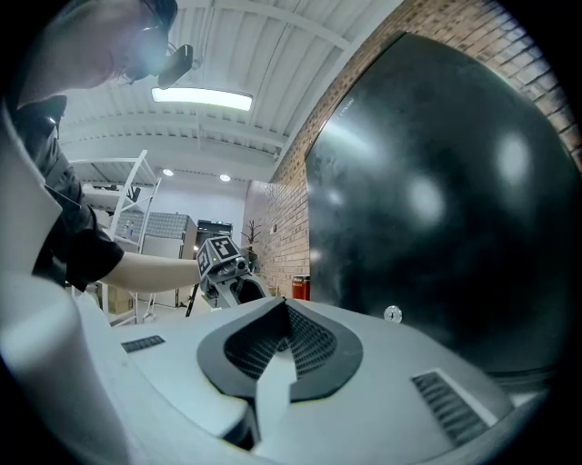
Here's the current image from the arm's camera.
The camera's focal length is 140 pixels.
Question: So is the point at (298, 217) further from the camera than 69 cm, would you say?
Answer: yes

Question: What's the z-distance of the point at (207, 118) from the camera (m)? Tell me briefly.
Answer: From where the picture was taken, the point at (207, 118) is about 1.504 m away.

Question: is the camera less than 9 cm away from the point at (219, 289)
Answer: no

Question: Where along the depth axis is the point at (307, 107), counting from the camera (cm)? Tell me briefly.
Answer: The z-distance from the camera to the point at (307, 107) is 124.0 cm.

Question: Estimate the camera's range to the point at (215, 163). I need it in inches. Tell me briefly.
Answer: The point at (215, 163) is at a depth of 79.5 in.

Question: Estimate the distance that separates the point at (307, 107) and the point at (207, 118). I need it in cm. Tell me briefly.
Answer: The Euclidean distance from the point at (307, 107) to the point at (207, 118) measures 146.4 cm.

